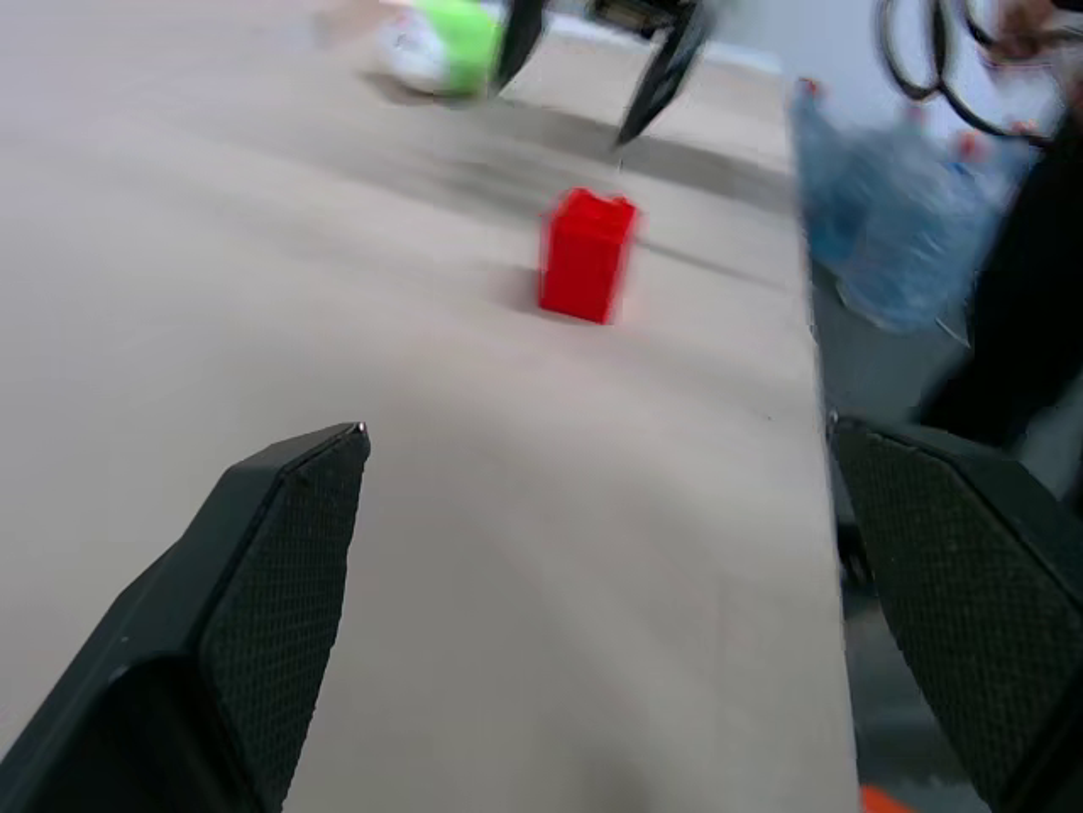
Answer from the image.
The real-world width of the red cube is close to 0.030 meters.
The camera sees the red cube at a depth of 0.246 meters.
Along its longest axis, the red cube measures 0.047 meters.
